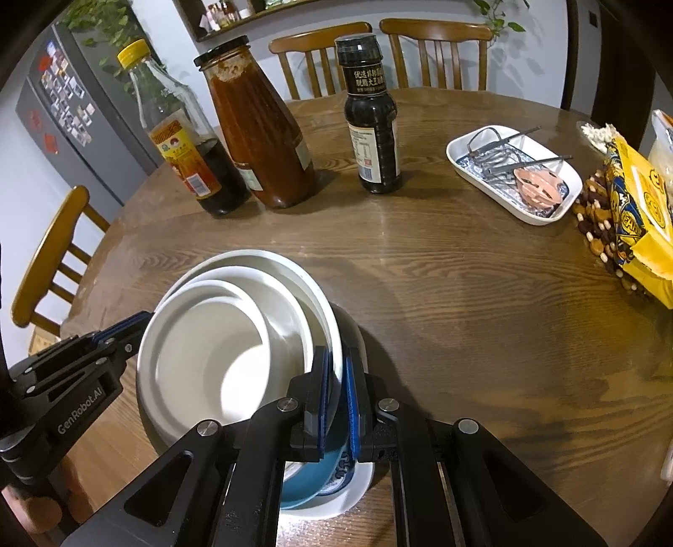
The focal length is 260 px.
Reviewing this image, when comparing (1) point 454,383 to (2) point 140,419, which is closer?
(1) point 454,383

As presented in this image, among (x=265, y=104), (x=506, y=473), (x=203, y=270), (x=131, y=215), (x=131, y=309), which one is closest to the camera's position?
(x=506, y=473)

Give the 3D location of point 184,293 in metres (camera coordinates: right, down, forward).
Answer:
(-0.083, 0.003, 0.126)

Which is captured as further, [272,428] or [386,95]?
[386,95]

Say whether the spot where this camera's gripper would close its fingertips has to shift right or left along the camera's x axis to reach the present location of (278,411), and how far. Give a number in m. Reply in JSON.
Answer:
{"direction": "left", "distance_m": 0.019}

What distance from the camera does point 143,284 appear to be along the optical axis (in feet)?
0.924

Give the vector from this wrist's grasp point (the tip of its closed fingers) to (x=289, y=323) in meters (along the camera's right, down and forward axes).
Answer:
(-0.024, -0.018, 0.002)

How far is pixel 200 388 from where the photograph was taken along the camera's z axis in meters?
0.141

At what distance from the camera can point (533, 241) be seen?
0.185m

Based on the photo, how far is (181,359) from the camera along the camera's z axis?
0.445 feet

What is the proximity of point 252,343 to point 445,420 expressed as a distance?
0.135 m

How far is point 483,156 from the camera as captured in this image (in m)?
0.225

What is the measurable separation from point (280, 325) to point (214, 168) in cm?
21.2

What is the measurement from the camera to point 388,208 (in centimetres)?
23.9

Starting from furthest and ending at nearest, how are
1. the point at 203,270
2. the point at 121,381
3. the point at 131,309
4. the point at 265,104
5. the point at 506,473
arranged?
1. the point at 131,309
2. the point at 121,381
3. the point at 265,104
4. the point at 203,270
5. the point at 506,473

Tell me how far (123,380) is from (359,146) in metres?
0.357

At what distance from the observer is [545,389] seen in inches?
5.09

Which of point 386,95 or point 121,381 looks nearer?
point 386,95

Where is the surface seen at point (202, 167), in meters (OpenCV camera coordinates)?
(-0.140, -0.129, 0.230)

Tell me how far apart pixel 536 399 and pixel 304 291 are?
17.6 centimetres

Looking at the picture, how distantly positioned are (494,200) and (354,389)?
23.6 centimetres

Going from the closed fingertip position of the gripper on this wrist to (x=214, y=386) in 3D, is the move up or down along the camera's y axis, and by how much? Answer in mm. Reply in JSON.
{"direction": "down", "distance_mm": 28}

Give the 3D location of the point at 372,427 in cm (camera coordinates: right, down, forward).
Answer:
(1.2, 4.3, 7.1)

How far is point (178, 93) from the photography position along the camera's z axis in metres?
0.165

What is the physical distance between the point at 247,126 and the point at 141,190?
48.2 centimetres

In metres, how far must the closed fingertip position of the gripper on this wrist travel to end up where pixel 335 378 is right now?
0.026

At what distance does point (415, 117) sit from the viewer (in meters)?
0.320
